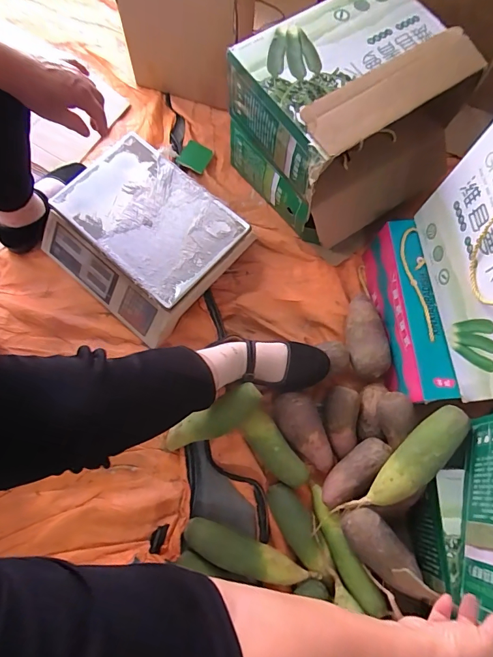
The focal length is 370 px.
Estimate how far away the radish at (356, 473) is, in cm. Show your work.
Edges: (381, 440), (329, 508)
Physical size ≈ 14.5 cm
Size in pixels = √((381 - 329)² + (508 - 440)²) = 86 px
Distance from the camera = focal length × physical size / size in pixels = 370 × 14.5 / 86 = 62.4 cm
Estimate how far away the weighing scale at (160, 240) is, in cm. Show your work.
Edges: (77, 176), (205, 291)
Physical size ≈ 35.0 cm
Size in pixels = √((205 - 77)² + (291 - 176)²) = 172 px
Distance from the camera = focal length × physical size / size in pixels = 370 × 35.0 / 172 = 75.3 cm
